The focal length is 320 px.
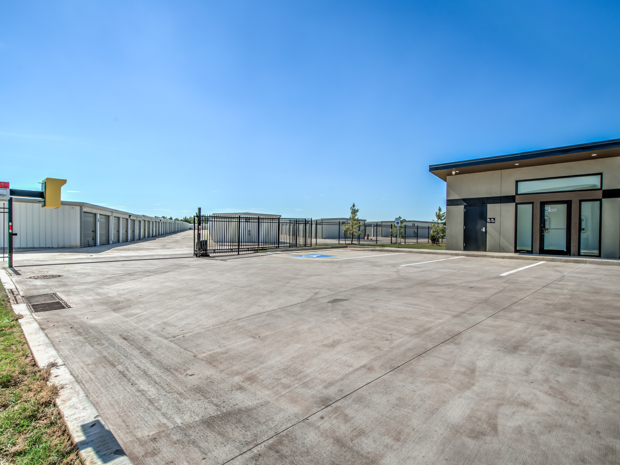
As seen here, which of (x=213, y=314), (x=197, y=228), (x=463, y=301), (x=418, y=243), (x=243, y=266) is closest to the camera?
(x=213, y=314)

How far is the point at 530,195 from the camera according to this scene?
17.7 metres

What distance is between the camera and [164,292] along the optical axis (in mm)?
7389

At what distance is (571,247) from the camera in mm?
16349

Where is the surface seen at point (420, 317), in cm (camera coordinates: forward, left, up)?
(546, -188, -146)

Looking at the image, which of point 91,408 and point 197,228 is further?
point 197,228

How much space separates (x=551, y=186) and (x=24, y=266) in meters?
24.4

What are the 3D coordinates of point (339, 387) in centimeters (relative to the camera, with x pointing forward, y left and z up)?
(310, -29, -151)

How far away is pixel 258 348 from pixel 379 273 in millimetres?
7238

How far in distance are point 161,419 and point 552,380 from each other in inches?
148

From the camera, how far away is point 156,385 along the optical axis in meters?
3.12

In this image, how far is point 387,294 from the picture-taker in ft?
24.1

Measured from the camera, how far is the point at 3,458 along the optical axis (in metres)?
2.06

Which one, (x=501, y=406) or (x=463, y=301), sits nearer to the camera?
(x=501, y=406)

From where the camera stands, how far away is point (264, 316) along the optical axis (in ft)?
18.1

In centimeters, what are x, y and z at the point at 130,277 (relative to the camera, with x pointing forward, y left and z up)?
(957, 552, -140)

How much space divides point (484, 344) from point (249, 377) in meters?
3.10

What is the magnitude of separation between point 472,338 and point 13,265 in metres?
15.9

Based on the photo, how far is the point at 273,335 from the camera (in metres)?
4.57

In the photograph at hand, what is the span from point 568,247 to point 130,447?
20.3m

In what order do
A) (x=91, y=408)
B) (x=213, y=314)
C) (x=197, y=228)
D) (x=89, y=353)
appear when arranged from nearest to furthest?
(x=91, y=408), (x=89, y=353), (x=213, y=314), (x=197, y=228)

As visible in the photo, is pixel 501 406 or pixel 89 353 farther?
pixel 89 353

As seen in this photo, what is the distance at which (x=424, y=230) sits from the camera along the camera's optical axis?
4585cm
